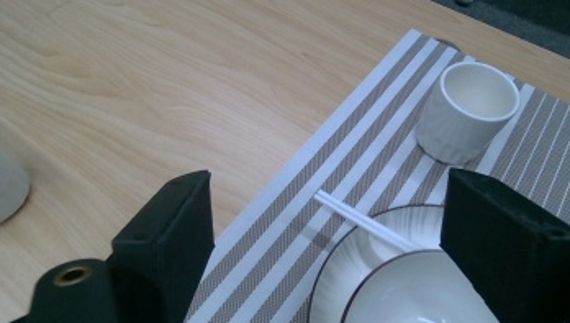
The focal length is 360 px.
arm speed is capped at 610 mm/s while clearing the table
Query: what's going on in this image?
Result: two black gripper fingers are over a light wood table where a white bowl, a plate, a cup and a thin white utensil sit on a placemat.
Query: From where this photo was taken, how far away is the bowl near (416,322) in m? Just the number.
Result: 0.224
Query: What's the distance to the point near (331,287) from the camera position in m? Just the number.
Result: 0.233
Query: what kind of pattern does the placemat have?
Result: grey and white stripes
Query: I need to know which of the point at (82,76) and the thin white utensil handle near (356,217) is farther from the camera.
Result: point at (82,76)
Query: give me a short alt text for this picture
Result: a gripper's view of a white cup, bowl and plate on a placemat on a wooden table.
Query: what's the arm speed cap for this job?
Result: 610 mm/s
